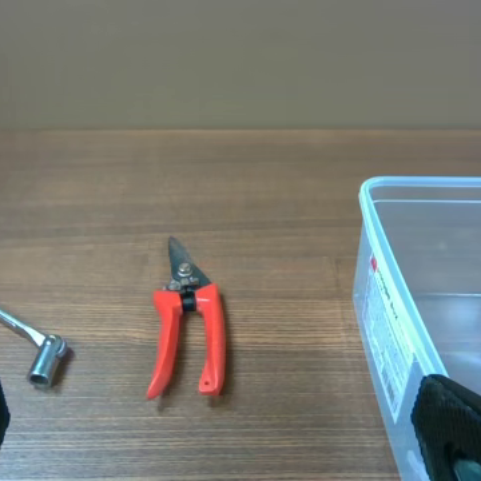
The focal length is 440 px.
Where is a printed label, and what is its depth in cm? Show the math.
Pixel: (386, 319)
Opposite edges: (370, 260), (404, 391)
Span in the image = √((404 − 370)² + (391 − 260)²) = 135 px
Real span ≈ 7.4 cm
Distance from the camera = focal length × real span / span in the image = 440 × 7.4 / 135 = 24.1 cm
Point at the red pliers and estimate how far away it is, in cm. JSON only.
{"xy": [190, 293], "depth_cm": 33.9}
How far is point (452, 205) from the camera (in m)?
0.284
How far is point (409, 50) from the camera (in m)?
0.545
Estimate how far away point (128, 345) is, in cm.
31.2
